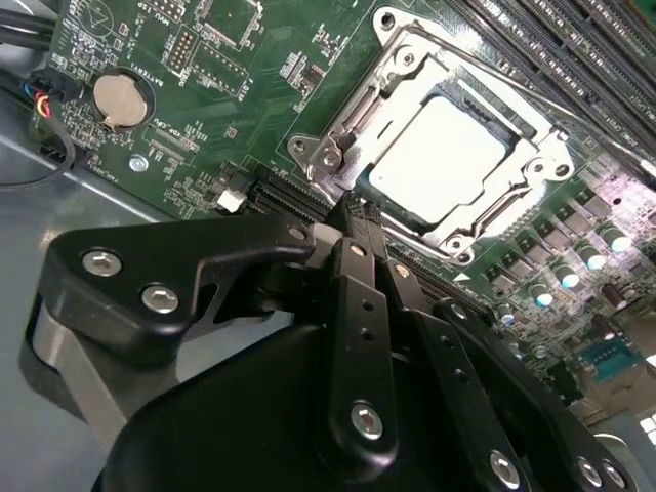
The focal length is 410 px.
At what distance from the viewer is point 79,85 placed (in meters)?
0.155

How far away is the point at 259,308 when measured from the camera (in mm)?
107

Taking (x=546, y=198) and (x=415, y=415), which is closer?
(x=415, y=415)

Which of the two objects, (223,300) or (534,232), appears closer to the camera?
(223,300)

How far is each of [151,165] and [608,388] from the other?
0.844 ft

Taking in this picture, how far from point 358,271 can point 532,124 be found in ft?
0.331

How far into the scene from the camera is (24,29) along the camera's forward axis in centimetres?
15.5

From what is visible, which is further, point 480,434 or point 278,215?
point 278,215

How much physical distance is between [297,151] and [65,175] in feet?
0.322

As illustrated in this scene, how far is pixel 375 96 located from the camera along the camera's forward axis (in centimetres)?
14.8

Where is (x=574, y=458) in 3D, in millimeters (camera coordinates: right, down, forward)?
(49, 42, 79)

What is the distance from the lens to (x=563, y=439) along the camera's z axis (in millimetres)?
82

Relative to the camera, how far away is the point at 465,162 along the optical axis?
160 millimetres

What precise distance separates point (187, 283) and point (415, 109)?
0.110 m

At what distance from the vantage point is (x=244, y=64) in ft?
0.490

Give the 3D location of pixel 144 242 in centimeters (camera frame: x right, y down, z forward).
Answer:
(-3.6, 0.0, 8.0)

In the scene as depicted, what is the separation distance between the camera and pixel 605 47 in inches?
5.49

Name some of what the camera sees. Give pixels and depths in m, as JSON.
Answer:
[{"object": "green board", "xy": [237, 123], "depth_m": 0.162}, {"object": "closed cpu cover", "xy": [405, 77], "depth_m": 0.144}]
